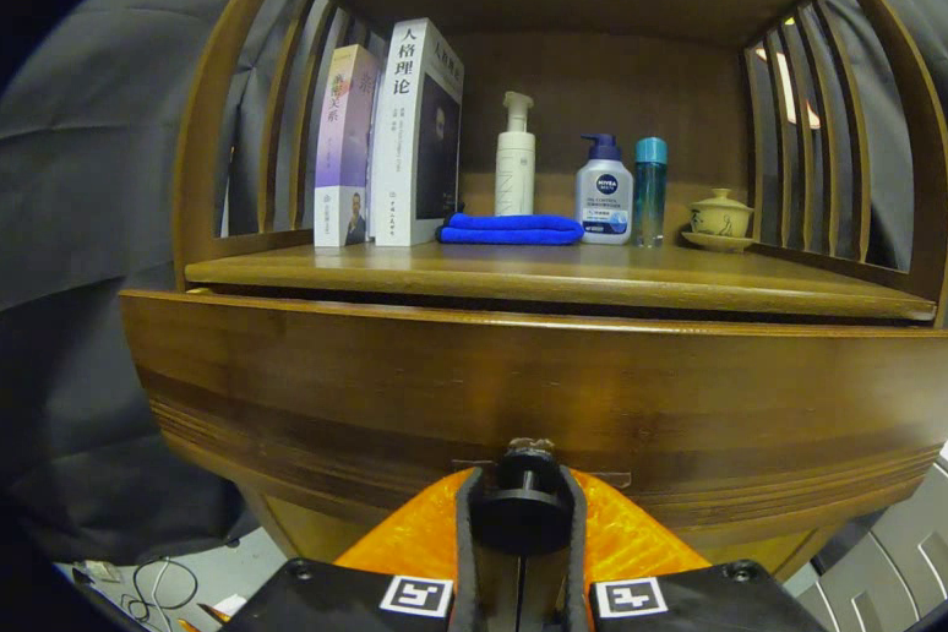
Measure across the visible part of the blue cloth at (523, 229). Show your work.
True size ≈ 13.4 cm
Opposite edges: (442, 228), (583, 231)
Size in the image = √((583 − 442)² + (231 − 228)²) = 141 px
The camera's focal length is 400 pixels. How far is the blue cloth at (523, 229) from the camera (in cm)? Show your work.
Distance from the camera = focal length × true size / size in the image = 400 × 13.4 / 141 = 38.0 cm
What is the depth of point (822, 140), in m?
0.282
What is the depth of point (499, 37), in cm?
45.1
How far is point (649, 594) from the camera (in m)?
0.063
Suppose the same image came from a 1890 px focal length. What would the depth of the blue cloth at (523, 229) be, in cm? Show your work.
Distance from the camera = focal length × true size / size in the image = 1890 × 13.4 / 141 = 179.6 cm
